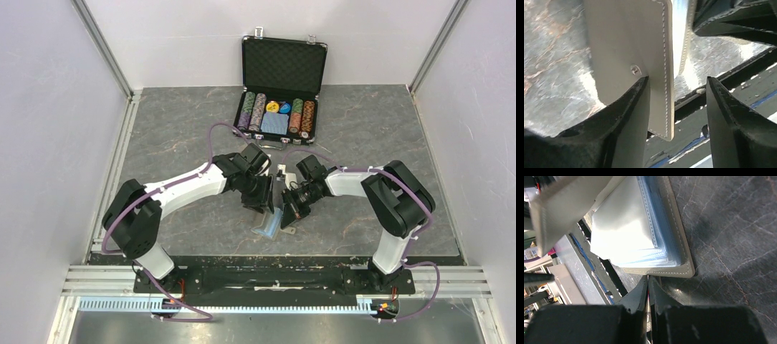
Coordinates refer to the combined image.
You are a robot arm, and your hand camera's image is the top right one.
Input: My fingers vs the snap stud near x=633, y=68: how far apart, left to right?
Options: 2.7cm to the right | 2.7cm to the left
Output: 2.7cm to the left
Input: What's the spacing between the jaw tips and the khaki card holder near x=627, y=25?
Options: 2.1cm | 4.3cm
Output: 4.3cm
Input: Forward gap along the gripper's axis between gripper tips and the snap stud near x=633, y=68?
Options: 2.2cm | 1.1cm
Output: 1.1cm
